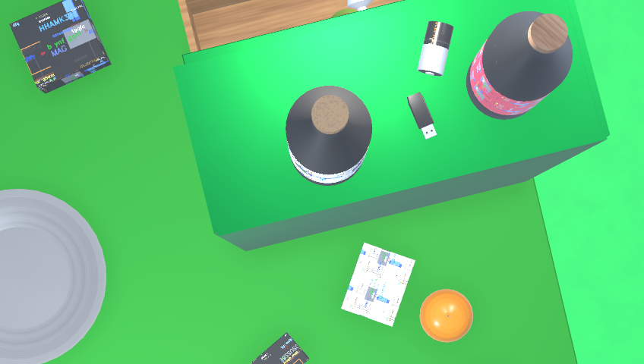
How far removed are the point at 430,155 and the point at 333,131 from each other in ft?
1.041

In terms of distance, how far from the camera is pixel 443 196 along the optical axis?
6.368 feet

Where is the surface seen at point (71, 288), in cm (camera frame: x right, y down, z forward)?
(-34.3, 14.6, 212.8)

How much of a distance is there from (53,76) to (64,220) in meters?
0.199

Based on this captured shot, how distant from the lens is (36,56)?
2.090 meters

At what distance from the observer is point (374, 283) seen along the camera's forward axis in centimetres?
211.3

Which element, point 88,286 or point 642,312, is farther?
point 642,312

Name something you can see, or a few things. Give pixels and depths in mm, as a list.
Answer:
- USB stick (421, 114): 1539 mm
- bottle (519, 64): 1323 mm

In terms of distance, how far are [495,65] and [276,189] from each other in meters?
0.293

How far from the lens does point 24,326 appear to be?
83.66 inches

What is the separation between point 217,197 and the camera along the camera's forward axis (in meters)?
1.540

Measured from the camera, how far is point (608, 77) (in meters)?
2.935

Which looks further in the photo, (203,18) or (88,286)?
(88,286)

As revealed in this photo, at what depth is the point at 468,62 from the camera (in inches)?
61.03

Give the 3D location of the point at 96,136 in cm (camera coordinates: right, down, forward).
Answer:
(-31.3, -6.4, 214.8)

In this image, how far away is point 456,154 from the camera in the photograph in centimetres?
154.4

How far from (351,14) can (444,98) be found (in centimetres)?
12.8

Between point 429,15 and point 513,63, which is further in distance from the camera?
point 429,15
